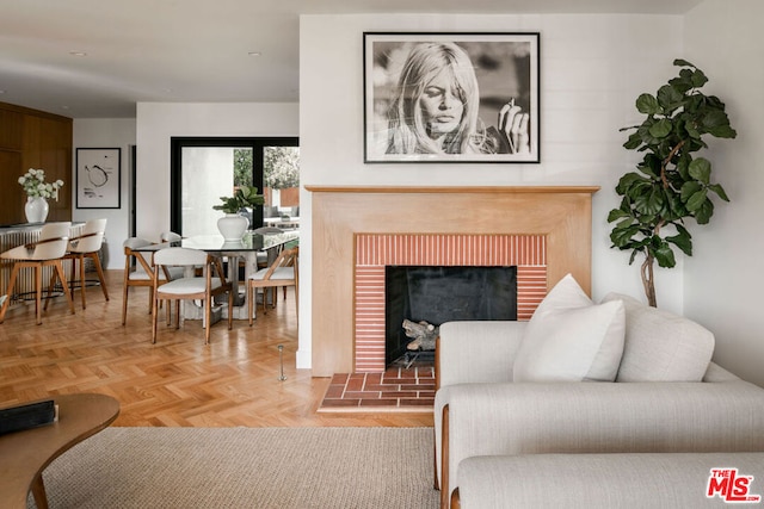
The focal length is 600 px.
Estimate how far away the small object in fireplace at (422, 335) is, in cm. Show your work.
Edge pixels: (403, 329), (438, 329)
Real span ≈ 25.1 cm
Span in pixels = 438 - 403 = 35 px
Distance from the camera = focal length · real span / span in pixels = 600 · 25.1 / 35 = 430.3 cm
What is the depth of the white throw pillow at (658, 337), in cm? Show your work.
Edge pixels: (604, 298), (702, 380)
Real span ≈ 35.7 cm
Span in pixels = √((702 - 604)² + (380 - 298)²) = 128 px
Distance from the camera = focal length · real span / span in pixels = 600 · 35.7 / 128 = 167.3 cm
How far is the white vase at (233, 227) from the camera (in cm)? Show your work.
Edge pixels: (217, 225), (249, 225)
Real span ≈ 32.2 cm
Span in pixels = 249 - 217 = 32 px
Distance from the camera = focal length · real span / span in pixels = 600 · 32.2 / 32 = 603.8 cm
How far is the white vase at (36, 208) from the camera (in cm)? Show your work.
Edge pixels: (36, 196), (36, 223)
Real span ≈ 32.3 cm
Span in pixels = 223 - 196 = 27 px
Distance from the camera = focal length · real span / span in pixels = 600 · 32.3 / 27 = 717.8 cm
